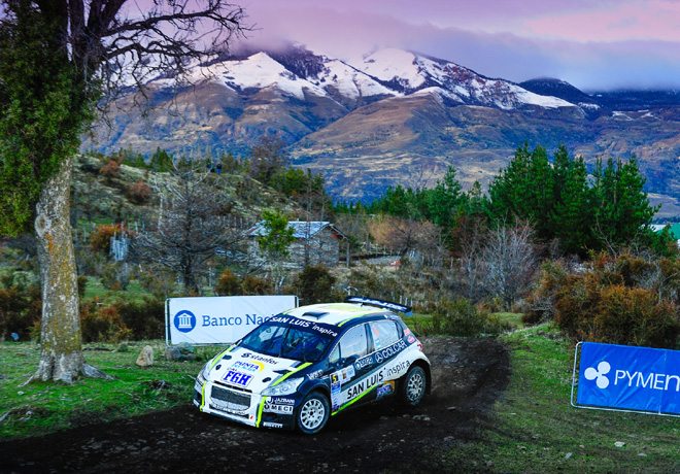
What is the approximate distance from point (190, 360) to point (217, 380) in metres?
5.77

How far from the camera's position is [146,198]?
74875 mm

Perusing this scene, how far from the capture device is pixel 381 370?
32.8 ft

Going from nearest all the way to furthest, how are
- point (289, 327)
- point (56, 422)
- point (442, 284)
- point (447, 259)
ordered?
1. point (56, 422)
2. point (289, 327)
3. point (442, 284)
4. point (447, 259)

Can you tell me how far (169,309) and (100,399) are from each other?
276 inches

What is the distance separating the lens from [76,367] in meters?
10.2

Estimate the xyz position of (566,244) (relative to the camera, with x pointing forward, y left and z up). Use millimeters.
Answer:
(47500, -20222, -691)

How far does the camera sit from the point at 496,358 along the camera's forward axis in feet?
50.8

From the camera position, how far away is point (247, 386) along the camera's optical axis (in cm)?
845

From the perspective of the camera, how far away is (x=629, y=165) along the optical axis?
45656 millimetres

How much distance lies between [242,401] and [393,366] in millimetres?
3149

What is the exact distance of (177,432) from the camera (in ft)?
27.4

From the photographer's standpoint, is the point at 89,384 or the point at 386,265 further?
the point at 386,265

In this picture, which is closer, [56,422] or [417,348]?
[56,422]

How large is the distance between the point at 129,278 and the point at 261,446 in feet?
96.3

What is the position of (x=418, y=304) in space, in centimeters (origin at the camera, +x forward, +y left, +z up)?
(3319, -492, -422)

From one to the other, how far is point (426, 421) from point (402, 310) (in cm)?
251

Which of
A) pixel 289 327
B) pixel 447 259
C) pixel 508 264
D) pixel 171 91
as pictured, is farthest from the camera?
pixel 447 259

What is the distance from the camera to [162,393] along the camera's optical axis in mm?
10211

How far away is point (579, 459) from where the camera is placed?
8.20m

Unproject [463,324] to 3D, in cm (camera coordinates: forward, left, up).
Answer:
(2103, -487, -345)

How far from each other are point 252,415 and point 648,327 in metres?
11.2

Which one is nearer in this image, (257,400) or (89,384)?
(257,400)
